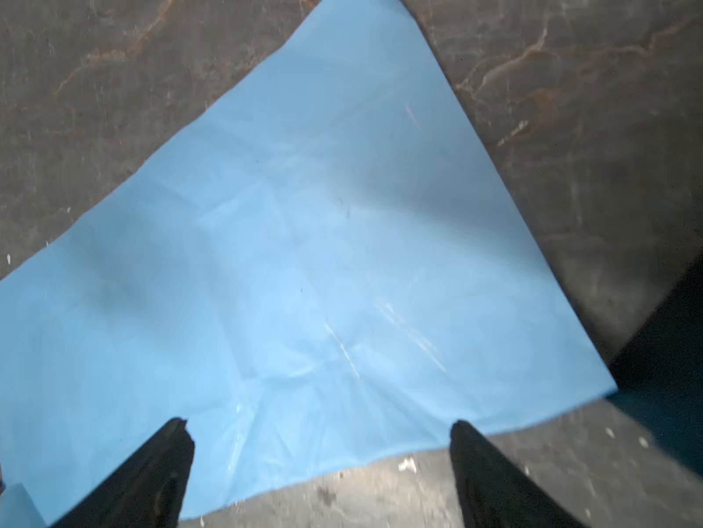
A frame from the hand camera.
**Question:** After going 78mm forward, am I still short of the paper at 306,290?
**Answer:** Yes

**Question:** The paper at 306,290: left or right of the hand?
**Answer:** left

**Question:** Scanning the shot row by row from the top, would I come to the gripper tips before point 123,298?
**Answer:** No

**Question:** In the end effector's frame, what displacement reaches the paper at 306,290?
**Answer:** 13mm left, 20mm down, 116mm forward

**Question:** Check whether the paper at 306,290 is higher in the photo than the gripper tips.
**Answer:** Yes

